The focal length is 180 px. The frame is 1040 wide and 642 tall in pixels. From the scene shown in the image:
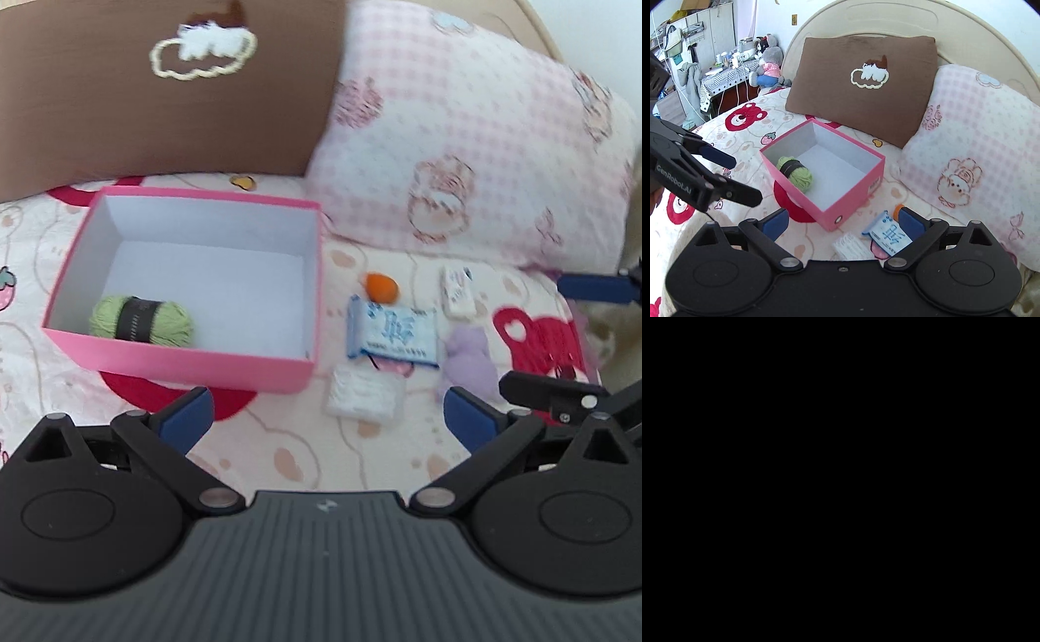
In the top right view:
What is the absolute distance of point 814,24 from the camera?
710 mm

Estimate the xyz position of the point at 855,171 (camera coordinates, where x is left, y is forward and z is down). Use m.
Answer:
(-0.037, 0.551, 0.004)

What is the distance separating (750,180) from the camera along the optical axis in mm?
545

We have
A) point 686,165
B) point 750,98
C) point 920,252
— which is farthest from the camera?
point 750,98

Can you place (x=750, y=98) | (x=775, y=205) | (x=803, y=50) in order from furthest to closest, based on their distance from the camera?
(x=750, y=98) → (x=803, y=50) → (x=775, y=205)

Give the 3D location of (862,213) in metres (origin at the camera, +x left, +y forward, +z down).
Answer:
(-0.049, 0.455, 0.113)

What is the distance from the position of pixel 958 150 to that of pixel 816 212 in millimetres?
371

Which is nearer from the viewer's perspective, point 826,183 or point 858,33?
point 826,183

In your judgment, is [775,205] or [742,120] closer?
[775,205]

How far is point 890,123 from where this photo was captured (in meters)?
0.55

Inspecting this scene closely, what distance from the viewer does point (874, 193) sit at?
0.49 m

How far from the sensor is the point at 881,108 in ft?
1.78

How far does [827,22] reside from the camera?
0.65m

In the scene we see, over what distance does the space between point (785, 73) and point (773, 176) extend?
1011mm

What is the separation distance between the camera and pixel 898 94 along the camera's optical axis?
484mm

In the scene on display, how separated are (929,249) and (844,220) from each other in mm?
383

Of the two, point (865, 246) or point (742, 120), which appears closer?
point (865, 246)

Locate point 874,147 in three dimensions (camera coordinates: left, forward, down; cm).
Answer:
(-10.6, 61.1, -7.7)

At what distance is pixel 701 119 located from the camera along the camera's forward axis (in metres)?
1.12

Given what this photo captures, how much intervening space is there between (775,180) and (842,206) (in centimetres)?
26.3

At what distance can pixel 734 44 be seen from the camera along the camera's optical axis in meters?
1.99

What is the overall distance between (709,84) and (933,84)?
1463mm

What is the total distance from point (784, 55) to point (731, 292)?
1.49 metres
